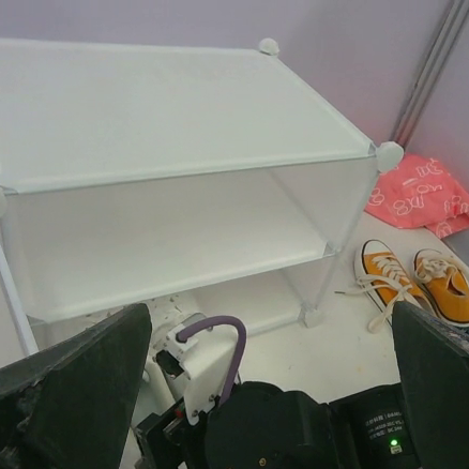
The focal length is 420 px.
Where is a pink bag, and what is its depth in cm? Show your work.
Position in the image: (417, 195)
Edge pixels: (415, 227), (444, 167)
Apparent size = √((444 - 415)² + (227 - 167)²) = 67 px
Physical size ≈ 16.0 cm
Depth = focal length · physical size / apparent size = 420 · 16.0 / 67 = 100.3 cm
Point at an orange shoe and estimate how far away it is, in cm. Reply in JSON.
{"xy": [441, 273], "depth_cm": 72.8}
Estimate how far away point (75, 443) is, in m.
0.097
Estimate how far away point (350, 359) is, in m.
0.665
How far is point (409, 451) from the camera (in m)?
0.264
